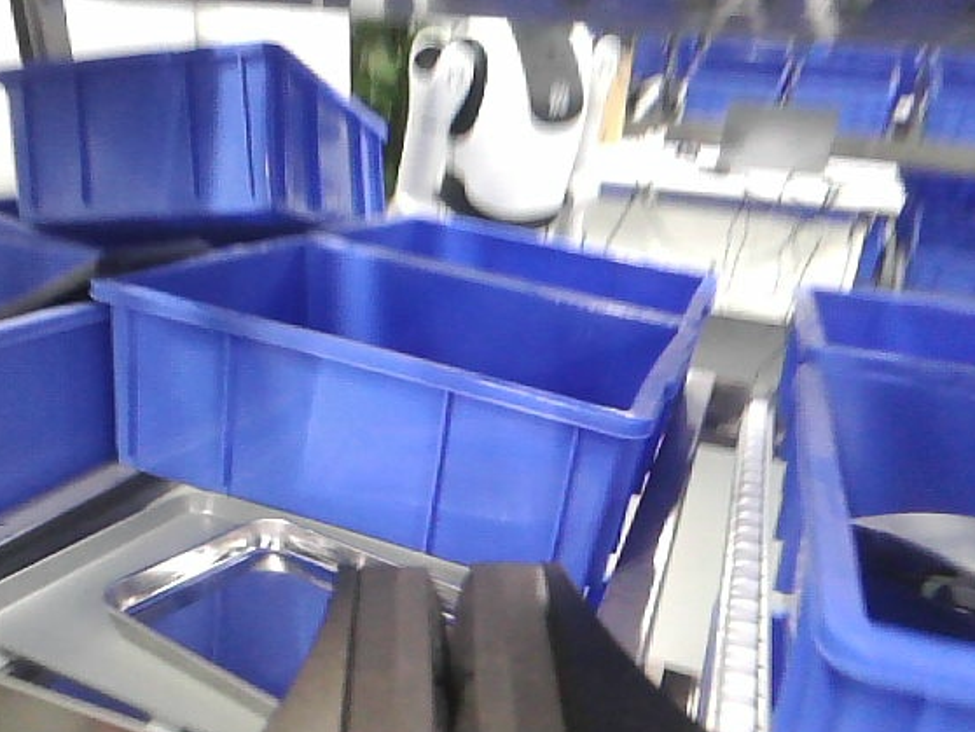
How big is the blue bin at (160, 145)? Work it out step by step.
True size ≈ 47.4 cm
Opposite edges: (18, 159), (384, 125)
Size in the image = √((384 - 18)² + (159 - 125)²) = 368 px
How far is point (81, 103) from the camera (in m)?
1.009
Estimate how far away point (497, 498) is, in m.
0.662
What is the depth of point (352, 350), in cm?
66.1
